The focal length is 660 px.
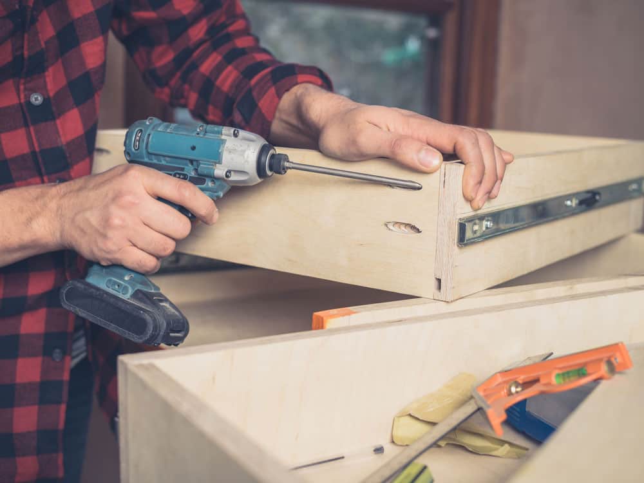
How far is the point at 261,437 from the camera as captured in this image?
56 centimetres

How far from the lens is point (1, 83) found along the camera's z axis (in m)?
0.86

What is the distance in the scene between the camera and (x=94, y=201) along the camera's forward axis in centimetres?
76

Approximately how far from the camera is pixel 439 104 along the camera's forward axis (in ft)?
6.95

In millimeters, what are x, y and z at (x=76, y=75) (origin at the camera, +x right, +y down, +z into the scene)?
(-345, -234, 930)

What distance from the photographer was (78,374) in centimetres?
104

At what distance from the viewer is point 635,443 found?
1.56 ft

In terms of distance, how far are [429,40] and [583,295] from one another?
153 centimetres

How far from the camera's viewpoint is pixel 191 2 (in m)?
1.06

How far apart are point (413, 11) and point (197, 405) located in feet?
5.83

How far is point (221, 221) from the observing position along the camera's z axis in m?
0.86

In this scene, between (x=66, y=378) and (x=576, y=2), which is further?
(x=576, y=2)

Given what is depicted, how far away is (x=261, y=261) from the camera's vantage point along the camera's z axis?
2.73 feet

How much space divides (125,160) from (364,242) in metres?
0.40

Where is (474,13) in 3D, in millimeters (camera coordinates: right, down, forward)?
(476, -710, 2057)

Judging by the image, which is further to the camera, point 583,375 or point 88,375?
point 88,375

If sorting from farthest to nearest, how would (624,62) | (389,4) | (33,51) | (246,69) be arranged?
(624,62) > (389,4) > (246,69) > (33,51)

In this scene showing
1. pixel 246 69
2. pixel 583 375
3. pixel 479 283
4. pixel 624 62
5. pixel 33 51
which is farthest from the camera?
pixel 624 62

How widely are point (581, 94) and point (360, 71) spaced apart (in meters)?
0.85

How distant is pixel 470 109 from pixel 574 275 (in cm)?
105

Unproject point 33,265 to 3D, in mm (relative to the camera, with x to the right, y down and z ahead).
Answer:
(-394, 32, 901)

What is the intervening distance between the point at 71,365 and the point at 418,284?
0.59 meters

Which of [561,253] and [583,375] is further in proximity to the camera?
[561,253]
